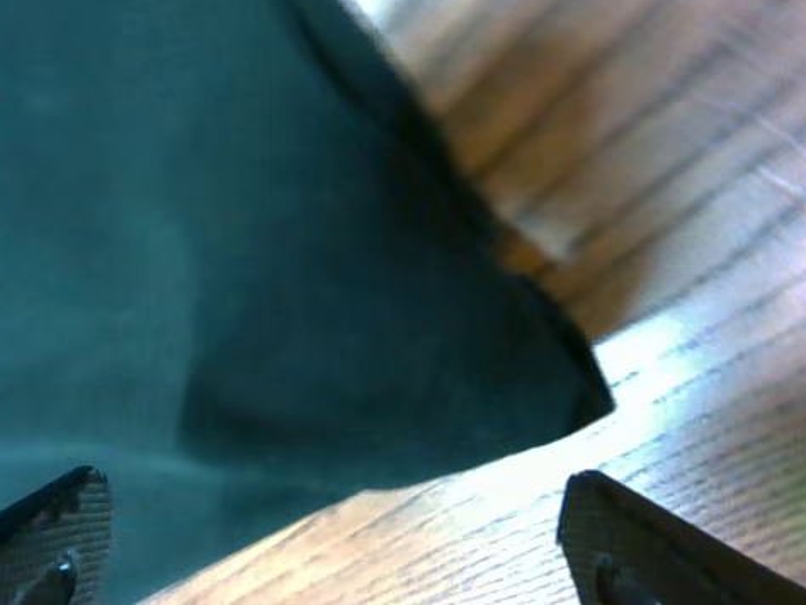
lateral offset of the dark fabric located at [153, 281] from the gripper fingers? left 3.9 cm
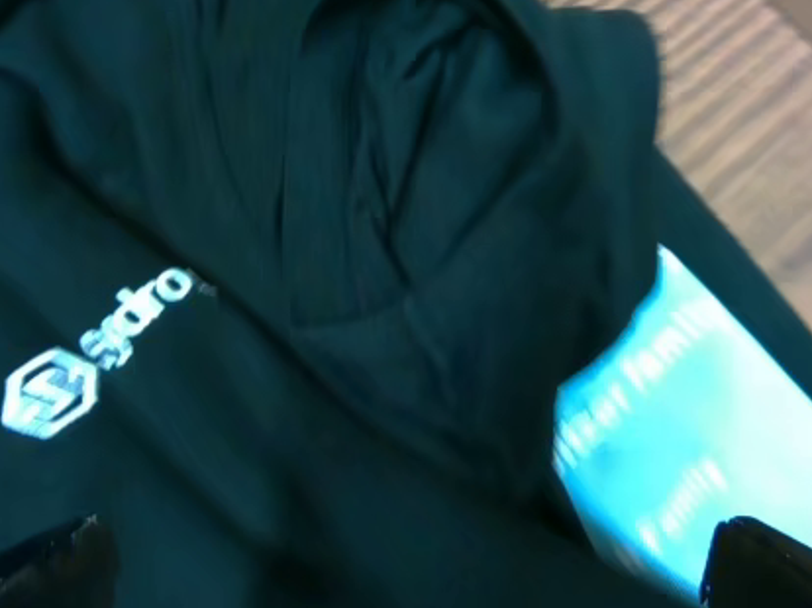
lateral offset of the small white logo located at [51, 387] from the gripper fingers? left 9.8 cm
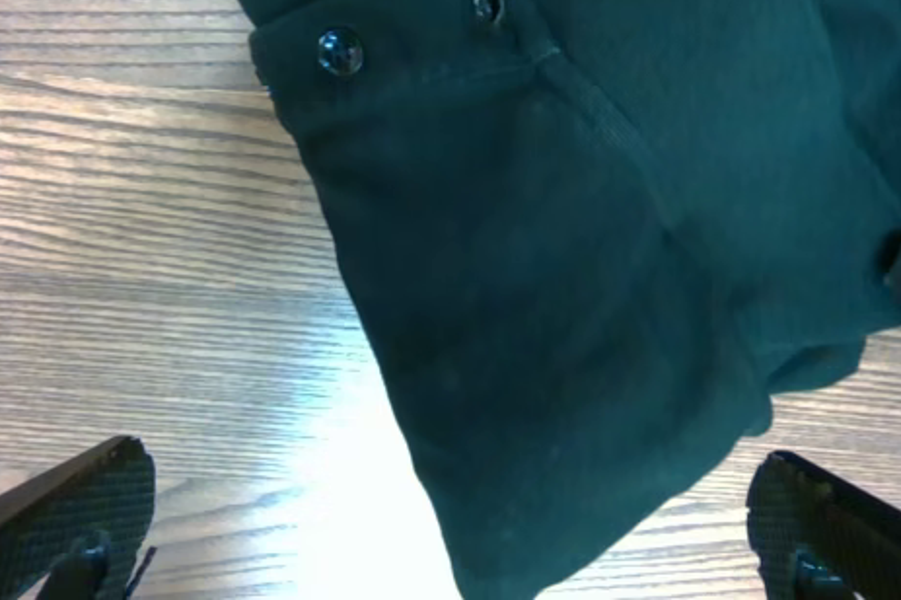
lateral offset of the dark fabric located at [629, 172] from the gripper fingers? right 6.0 cm
